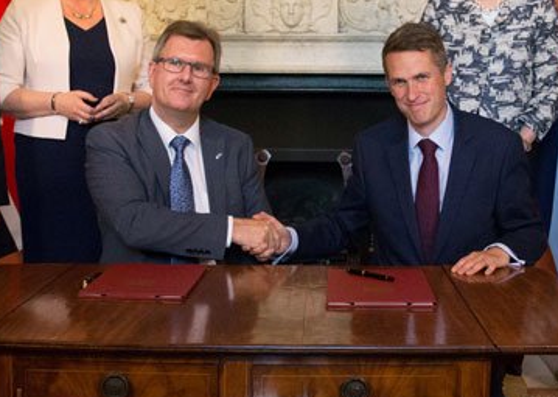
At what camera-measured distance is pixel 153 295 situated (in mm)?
1873

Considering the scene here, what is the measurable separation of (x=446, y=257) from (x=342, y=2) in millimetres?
2129

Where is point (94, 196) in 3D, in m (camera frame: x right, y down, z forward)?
(-0.48, 0.00, 2.37)

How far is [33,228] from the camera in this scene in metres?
3.08

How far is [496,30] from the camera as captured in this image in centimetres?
313

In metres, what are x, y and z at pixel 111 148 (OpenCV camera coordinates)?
(-0.43, -0.13, 2.37)

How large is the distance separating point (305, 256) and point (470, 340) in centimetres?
90

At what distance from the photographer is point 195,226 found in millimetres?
2247

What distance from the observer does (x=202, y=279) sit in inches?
81.0

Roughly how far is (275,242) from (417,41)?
2.03 ft

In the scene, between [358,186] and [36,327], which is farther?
[358,186]

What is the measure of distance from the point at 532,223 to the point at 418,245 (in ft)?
0.97

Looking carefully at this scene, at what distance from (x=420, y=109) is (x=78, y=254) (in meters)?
1.35

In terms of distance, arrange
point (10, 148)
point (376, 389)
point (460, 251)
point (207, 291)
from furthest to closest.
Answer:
point (10, 148), point (460, 251), point (207, 291), point (376, 389)

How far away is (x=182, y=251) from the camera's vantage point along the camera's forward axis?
226cm

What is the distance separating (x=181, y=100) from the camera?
233 centimetres

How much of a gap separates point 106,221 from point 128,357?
775mm

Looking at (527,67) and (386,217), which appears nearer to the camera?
(386,217)

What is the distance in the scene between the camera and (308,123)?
14.6ft

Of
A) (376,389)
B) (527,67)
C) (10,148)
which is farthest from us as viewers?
(10,148)

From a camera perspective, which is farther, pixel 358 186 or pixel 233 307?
pixel 358 186

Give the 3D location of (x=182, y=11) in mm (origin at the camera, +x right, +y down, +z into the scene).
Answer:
(-441, -852, 4231)

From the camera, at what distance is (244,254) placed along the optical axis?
8.16ft
